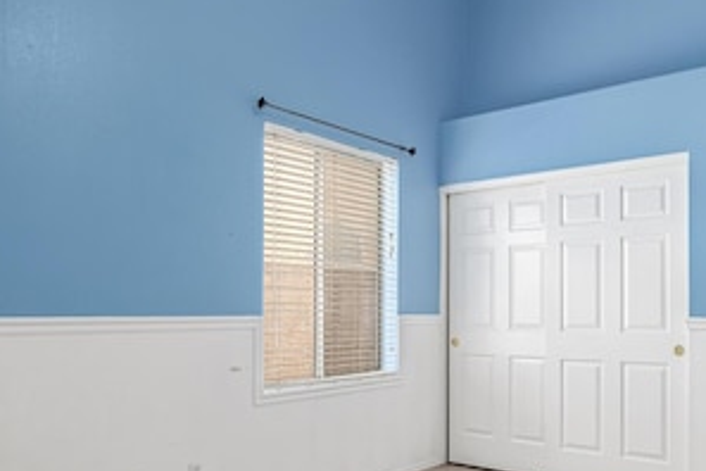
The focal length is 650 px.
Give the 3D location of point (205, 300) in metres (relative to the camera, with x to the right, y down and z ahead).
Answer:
(-0.75, 0.36, 3.49)

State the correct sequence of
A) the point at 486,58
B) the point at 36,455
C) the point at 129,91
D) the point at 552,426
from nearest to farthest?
the point at 36,455
the point at 129,91
the point at 552,426
the point at 486,58

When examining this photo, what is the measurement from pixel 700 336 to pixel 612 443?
2.98ft

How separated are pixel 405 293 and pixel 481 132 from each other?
1.31 metres

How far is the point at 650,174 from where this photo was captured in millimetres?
3976

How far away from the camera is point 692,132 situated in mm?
3786

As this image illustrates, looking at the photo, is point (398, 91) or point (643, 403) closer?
point (643, 403)

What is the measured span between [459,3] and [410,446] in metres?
3.46

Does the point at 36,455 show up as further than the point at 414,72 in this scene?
No

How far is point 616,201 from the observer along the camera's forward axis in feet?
13.5

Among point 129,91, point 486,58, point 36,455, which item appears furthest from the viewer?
point 486,58

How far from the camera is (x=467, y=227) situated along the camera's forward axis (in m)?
4.92

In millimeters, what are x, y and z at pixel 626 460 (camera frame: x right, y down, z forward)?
(1759, 1441, 3884)

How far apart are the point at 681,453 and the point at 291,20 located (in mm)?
3478

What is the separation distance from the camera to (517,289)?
4600mm

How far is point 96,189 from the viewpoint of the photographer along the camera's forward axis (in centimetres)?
316

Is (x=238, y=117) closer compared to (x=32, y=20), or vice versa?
(x=32, y=20)

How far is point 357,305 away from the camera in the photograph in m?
4.41

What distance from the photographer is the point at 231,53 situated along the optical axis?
375 centimetres

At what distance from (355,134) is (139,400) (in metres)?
2.15

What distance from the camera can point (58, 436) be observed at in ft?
9.52

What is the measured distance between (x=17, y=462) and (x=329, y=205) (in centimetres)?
227

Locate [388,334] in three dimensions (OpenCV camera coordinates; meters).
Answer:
(0.27, 0.71, 4.54)
